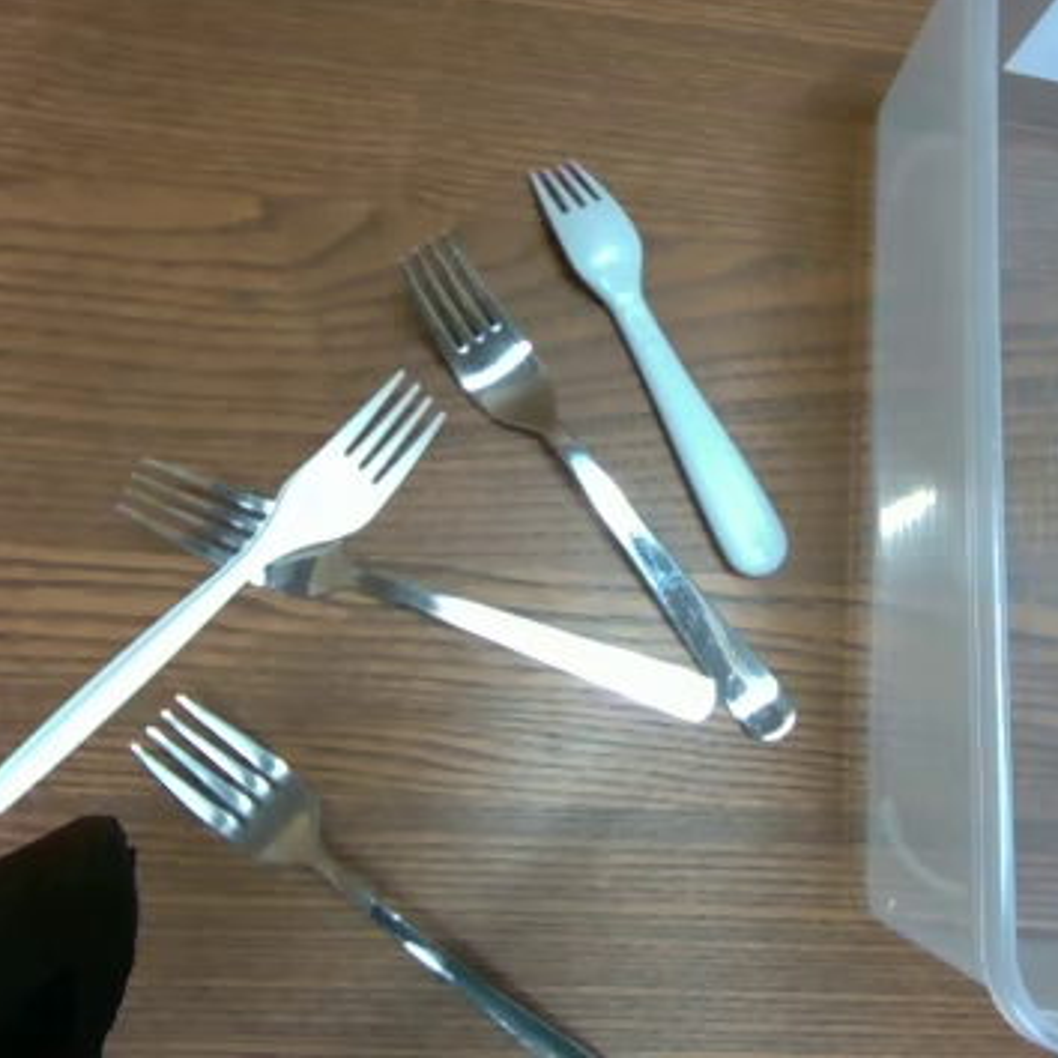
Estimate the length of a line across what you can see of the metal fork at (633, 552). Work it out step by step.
Physical size: about 19.7 cm
Edges: (416, 253), (768, 739)
Size in the image = sqrt((768 - 416)^2 + (739 - 253)^2) = 600 px
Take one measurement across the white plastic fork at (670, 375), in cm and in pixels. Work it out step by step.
Physical size: about 15.8 cm
Edges: (560, 165), (773, 570)
Size in the image = sqrt((773 - 560)^2 + (570 - 165)^2) = 458 px
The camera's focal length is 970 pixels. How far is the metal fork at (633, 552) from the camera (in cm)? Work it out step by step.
Distance from the camera = focal length * physical size / size in the image = 970 * 19.7 / 600 = 31.8 cm
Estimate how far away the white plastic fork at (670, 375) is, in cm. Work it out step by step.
Distance from the camera = focal length * physical size / size in the image = 970 * 15.8 / 458 = 33.5 cm
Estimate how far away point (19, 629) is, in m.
0.28
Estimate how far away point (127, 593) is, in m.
0.29
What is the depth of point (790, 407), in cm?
33.4
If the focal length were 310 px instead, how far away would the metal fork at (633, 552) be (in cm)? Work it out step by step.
Distance from the camera = focal length * physical size / size in the image = 310 * 19.7 / 600 = 10.2 cm
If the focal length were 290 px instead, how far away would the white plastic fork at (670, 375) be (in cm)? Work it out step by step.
Distance from the camera = focal length * physical size / size in the image = 290 * 15.8 / 458 = 10.0 cm
